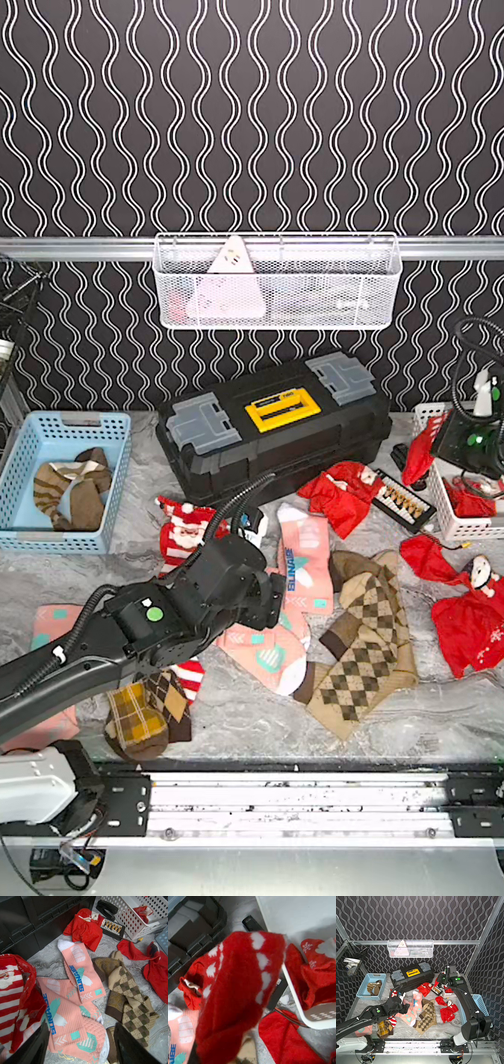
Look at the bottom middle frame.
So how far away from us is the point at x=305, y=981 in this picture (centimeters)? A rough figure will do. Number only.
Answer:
32
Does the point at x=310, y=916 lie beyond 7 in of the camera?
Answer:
Yep
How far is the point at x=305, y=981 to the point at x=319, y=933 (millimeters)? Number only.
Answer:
112
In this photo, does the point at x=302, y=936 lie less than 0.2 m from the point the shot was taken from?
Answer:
Nope
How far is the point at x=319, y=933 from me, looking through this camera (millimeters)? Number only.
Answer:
367
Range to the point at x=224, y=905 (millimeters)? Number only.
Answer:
413
